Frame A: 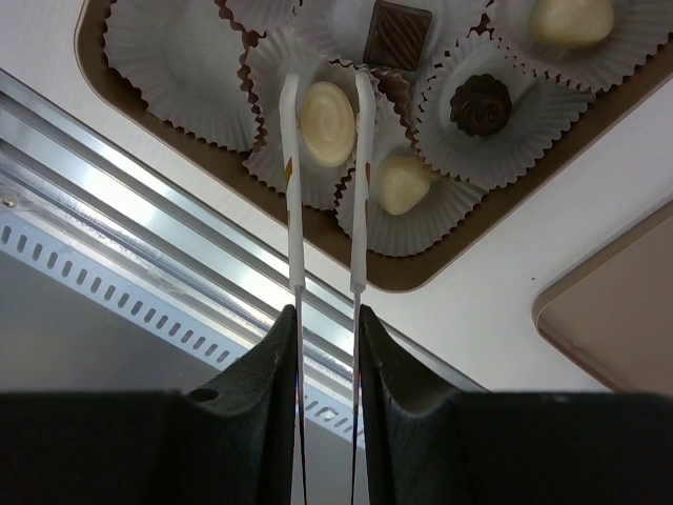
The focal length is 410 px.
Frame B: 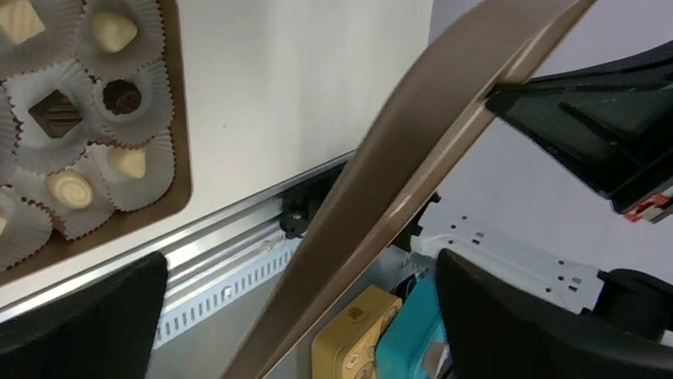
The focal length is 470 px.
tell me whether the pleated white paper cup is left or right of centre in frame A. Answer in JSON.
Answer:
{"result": "right"}
